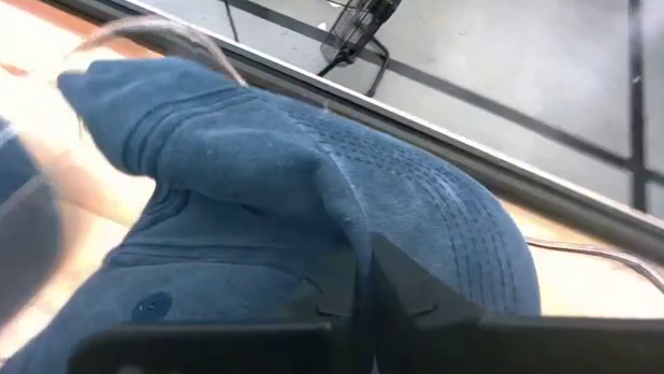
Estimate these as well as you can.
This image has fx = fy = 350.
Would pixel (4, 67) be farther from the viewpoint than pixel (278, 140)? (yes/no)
Yes
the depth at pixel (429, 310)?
About 2.5 inches from the camera.
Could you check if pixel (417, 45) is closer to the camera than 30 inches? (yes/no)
No
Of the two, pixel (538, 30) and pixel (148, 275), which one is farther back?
Pixel (538, 30) lies farther out.
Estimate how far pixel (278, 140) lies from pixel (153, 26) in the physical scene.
Approximately 9.1 inches.
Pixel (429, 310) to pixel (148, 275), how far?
Just about 3.4 inches.
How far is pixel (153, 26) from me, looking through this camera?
Roughly 10.6 inches.
